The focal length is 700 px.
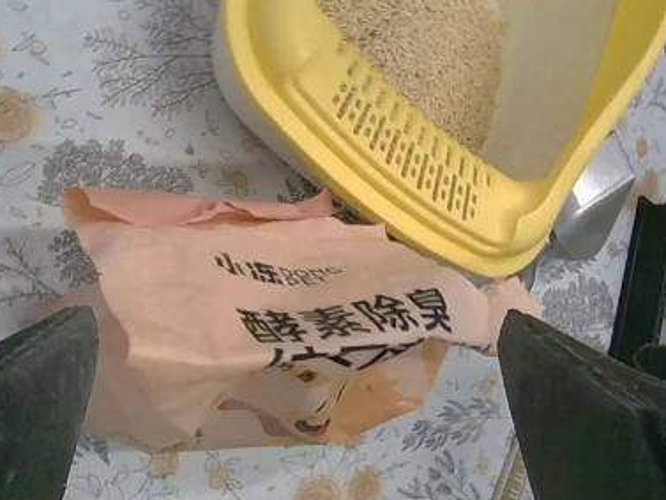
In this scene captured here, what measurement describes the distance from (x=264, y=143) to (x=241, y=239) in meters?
0.163

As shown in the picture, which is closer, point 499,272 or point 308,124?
point 308,124

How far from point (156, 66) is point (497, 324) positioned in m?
0.246

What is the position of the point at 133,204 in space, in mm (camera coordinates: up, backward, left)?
(19, -278, 81)

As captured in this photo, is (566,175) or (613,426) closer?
(613,426)

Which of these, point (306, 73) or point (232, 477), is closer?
point (306, 73)

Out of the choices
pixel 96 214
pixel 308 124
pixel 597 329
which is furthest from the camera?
pixel 597 329

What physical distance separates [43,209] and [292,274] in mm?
159

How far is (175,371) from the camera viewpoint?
21.6 centimetres

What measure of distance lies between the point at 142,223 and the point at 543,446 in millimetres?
192

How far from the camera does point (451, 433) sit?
0.538 meters

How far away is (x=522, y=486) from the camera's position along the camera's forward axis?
0.569 m

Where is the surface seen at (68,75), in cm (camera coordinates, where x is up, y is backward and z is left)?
(9.8, -37.9, 14.8)

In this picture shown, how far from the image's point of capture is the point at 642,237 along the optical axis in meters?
0.685

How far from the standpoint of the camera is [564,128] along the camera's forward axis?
1.683ft

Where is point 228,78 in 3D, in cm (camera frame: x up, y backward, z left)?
(9.8, -39.2, 6.0)

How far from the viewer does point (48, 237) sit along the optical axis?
1.213 ft

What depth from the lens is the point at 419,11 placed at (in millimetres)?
491

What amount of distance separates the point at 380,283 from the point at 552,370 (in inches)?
7.19

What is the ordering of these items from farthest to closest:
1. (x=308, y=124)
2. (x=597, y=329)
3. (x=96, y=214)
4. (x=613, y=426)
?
(x=597, y=329) > (x=308, y=124) > (x=96, y=214) > (x=613, y=426)

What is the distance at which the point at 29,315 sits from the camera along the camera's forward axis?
363 millimetres

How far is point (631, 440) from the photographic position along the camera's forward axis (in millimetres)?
93

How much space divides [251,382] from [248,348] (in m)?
0.071
